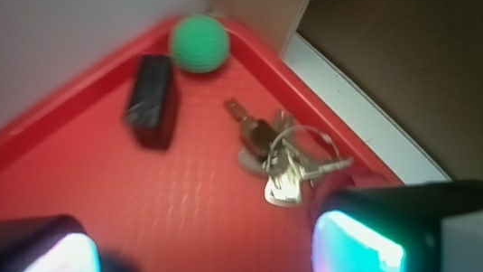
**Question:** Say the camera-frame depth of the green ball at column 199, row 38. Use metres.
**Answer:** I'd estimate 0.188 metres.

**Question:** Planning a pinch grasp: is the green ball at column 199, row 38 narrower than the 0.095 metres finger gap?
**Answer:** Yes

